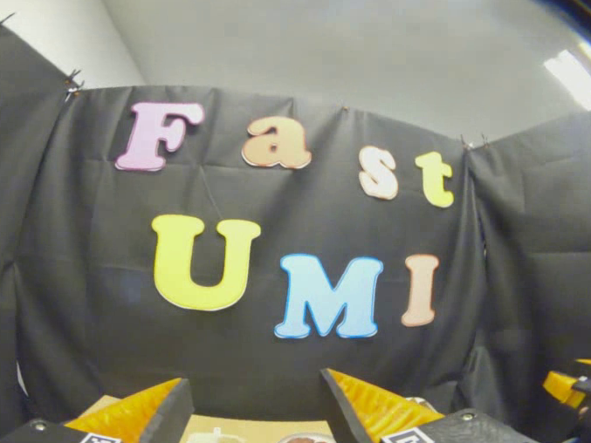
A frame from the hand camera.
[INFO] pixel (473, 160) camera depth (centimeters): 96.8
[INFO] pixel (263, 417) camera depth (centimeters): 75.0
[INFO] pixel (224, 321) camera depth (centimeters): 79.5
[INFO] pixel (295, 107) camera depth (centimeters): 104.1
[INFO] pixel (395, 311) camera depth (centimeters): 95.2
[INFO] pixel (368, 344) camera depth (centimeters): 90.6
